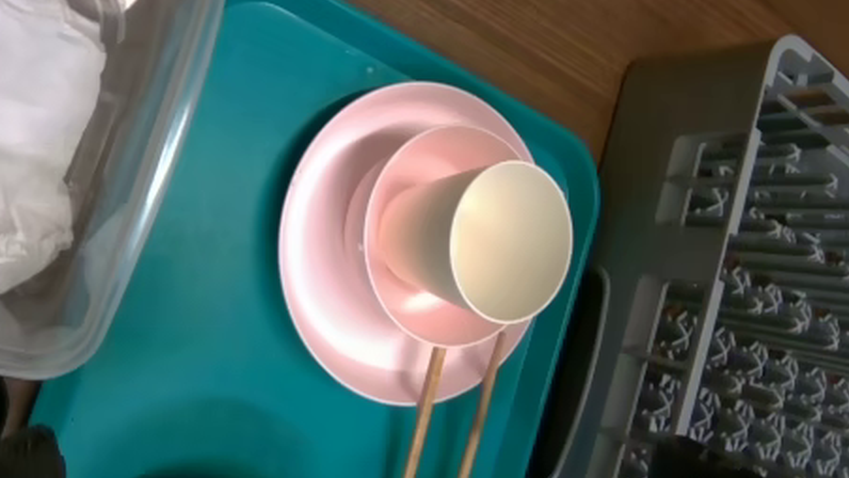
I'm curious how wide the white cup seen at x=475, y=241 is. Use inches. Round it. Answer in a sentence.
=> The true width of the white cup seen at x=475, y=241 is 4 inches.
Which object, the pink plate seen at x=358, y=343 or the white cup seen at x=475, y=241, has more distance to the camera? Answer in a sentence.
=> Depth comparison of the pink plate seen at x=358, y=343 and the white cup seen at x=475, y=241: the farther is the pink plate.
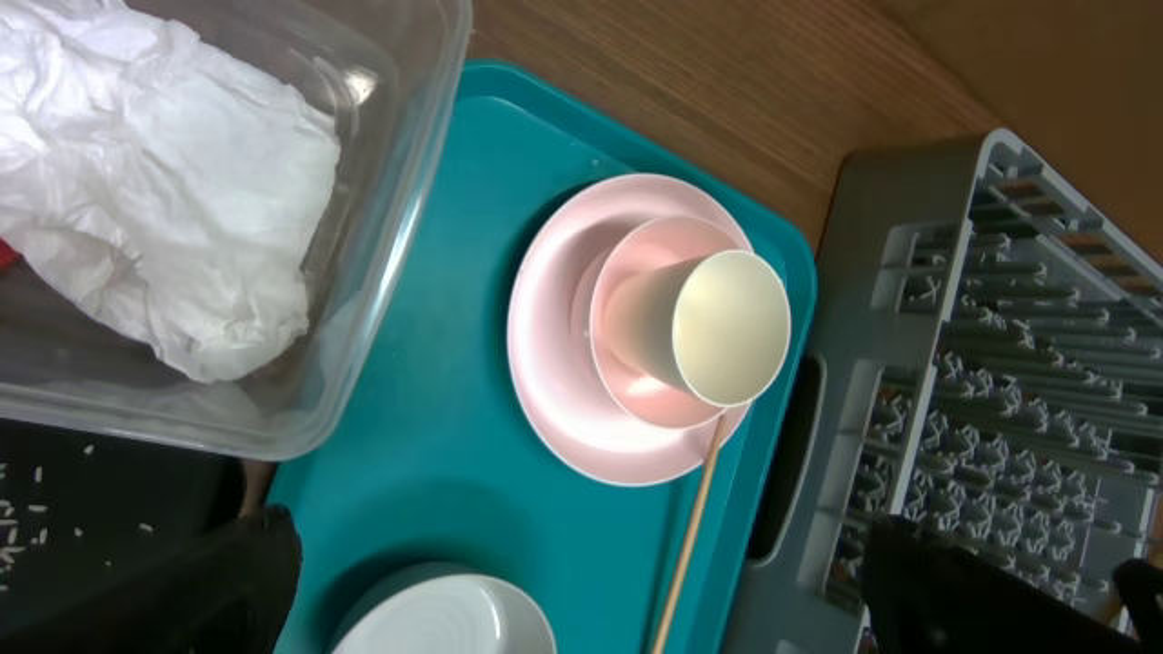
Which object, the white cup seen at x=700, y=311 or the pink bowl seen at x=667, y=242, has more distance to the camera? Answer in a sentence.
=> Depth comparison of the white cup seen at x=700, y=311 and the pink bowl seen at x=667, y=242: the farther is the pink bowl.
